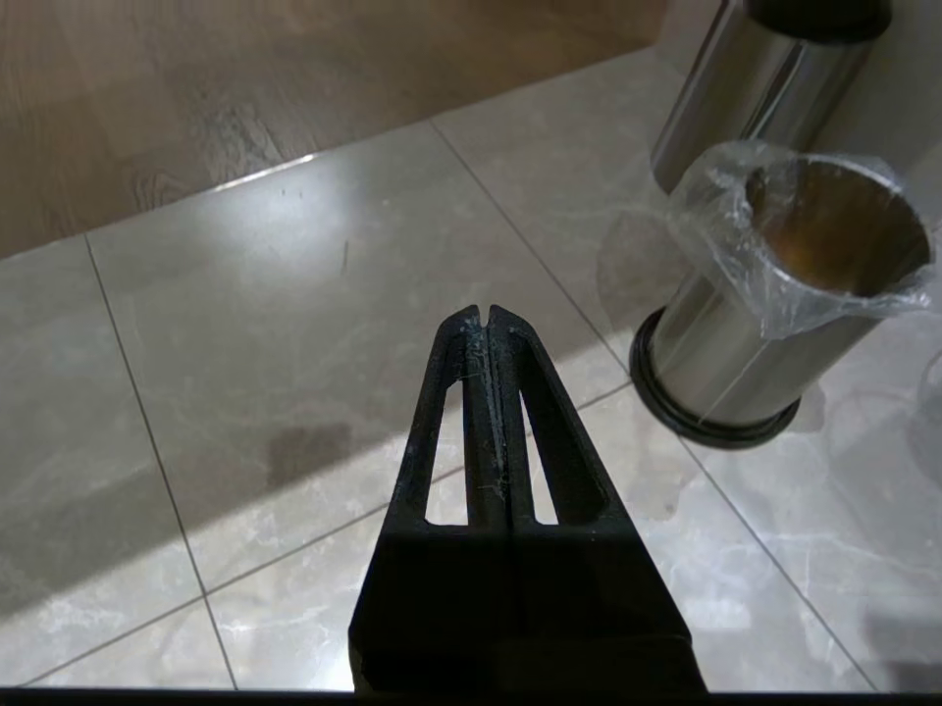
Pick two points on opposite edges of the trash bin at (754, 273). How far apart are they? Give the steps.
Real size: about 24.9 cm
Opposite edges: (682, 183), (829, 366)
Apparent size = sqrt((829 - 682)^2 + (366 - 183)^2) = 235 px
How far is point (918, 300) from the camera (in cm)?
54.5
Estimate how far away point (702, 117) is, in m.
0.95
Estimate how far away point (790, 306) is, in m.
0.57
